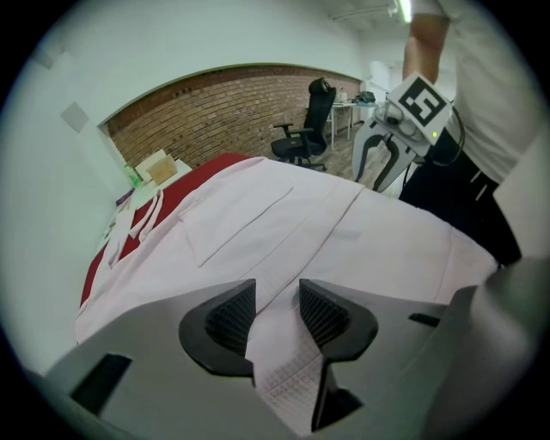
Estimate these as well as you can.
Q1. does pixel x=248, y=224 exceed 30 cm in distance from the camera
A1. nope

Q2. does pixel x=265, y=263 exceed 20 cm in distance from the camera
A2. nope

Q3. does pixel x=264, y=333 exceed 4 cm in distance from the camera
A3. yep

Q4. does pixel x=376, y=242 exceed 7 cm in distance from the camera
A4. yep

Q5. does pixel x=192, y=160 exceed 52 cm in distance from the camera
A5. yep

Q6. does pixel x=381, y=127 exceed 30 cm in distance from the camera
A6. nope

